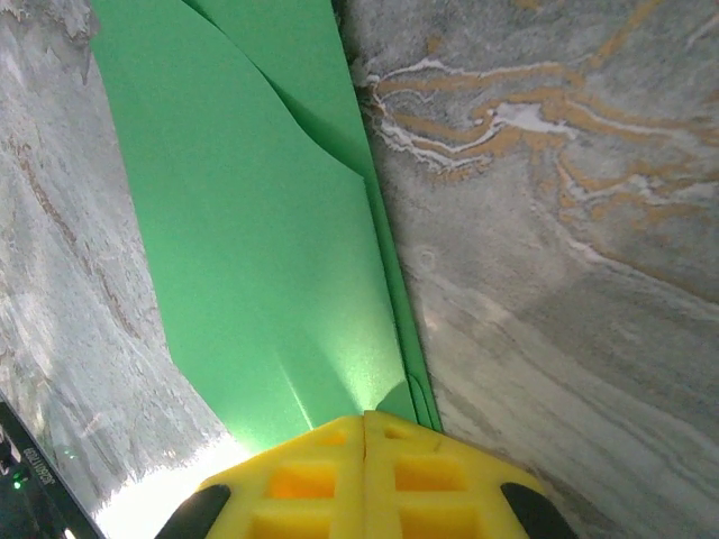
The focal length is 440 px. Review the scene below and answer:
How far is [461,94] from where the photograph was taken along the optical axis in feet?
0.22

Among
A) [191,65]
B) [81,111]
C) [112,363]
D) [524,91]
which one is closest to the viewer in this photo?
[524,91]

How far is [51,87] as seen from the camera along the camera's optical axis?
16.2cm

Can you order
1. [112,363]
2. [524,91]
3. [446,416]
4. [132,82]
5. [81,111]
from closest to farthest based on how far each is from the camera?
1. [524,91]
2. [446,416]
3. [132,82]
4. [81,111]
5. [112,363]

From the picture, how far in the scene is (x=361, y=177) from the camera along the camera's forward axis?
3.08 inches

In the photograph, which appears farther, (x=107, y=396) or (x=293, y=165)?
(x=107, y=396)

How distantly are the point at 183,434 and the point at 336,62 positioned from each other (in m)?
0.14

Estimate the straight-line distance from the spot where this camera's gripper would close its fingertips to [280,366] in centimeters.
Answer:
2.9

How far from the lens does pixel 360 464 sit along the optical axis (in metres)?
0.07

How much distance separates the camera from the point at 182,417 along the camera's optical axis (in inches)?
6.05

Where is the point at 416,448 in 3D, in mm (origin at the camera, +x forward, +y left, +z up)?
(74, -9, -30)

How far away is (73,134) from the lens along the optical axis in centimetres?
15.9

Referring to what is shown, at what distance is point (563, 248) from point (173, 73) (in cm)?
10.0

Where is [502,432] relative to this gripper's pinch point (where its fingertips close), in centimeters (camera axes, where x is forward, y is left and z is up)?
(-1.8, -2.3, 0.7)

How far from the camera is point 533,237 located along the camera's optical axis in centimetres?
6.5

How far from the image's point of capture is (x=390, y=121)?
0.07 m

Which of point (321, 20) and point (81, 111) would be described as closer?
point (321, 20)

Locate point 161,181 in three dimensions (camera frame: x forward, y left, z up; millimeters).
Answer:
(126, 58, 26)

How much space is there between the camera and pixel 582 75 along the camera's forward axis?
56 millimetres

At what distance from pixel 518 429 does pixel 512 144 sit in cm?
4.6

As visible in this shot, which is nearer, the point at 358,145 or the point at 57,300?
the point at 358,145

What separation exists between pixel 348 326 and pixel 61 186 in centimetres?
15.6

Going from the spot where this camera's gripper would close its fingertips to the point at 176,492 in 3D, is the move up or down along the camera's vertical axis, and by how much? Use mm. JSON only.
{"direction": "down", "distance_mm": 53}

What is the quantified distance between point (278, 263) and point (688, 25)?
0.260ft

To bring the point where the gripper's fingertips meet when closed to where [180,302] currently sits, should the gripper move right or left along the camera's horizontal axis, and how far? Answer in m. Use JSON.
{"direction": "left", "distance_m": 0.057}

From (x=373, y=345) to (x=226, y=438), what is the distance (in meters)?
0.08

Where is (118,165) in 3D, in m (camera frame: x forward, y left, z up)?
(0.142, 0.079, 0.034)
